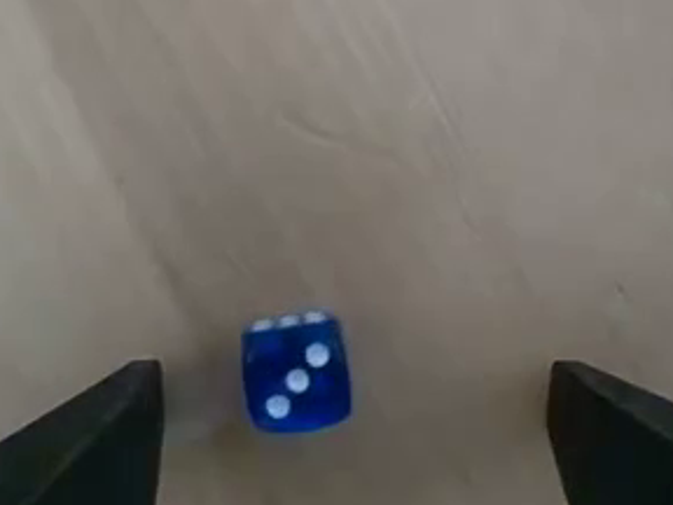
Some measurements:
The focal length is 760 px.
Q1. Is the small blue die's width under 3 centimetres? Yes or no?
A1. Yes

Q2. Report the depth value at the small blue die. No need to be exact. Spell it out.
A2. Ten centimetres

